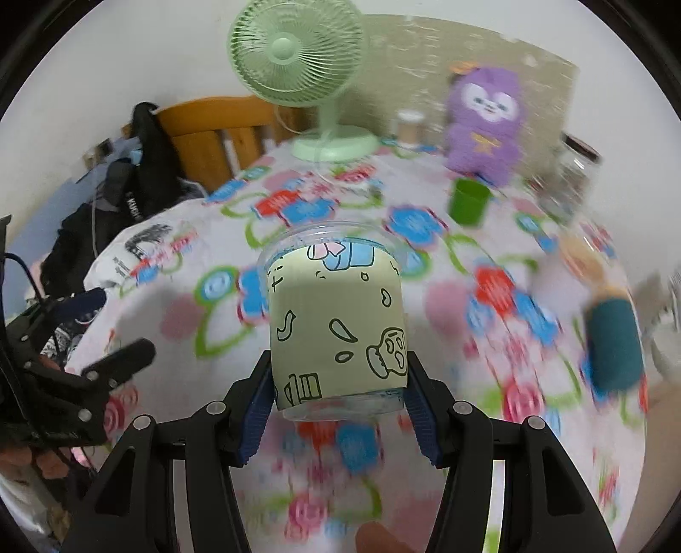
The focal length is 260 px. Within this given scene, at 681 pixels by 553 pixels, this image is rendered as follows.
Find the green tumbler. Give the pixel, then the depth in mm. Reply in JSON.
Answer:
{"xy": [469, 207], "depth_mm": 275}

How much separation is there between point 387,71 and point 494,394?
21.67 inches

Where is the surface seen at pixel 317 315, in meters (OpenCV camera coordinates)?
(-0.007, 0.009, 0.090)

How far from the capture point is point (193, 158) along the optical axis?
0.725m

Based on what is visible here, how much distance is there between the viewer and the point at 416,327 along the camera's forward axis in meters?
0.218

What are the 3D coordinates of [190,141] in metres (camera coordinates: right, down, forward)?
(-0.493, -0.495, 0.660)

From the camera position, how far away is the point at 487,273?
250mm

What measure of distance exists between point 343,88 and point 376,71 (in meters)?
0.172

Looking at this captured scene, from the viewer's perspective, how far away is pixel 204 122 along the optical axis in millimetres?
583

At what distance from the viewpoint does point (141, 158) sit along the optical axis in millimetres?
574

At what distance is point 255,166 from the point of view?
0.430 meters

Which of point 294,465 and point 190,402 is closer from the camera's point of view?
point 294,465

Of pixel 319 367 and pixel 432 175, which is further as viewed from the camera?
pixel 432 175

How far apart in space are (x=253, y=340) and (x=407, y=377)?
0.161 m

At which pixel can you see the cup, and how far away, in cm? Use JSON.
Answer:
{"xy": [336, 328], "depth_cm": 8.8}

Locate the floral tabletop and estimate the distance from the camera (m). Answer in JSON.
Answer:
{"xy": [430, 298], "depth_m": 0.235}

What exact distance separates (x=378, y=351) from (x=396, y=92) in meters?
0.531

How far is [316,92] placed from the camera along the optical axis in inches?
11.95

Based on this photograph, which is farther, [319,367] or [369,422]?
[369,422]

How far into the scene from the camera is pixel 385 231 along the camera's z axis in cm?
29.5
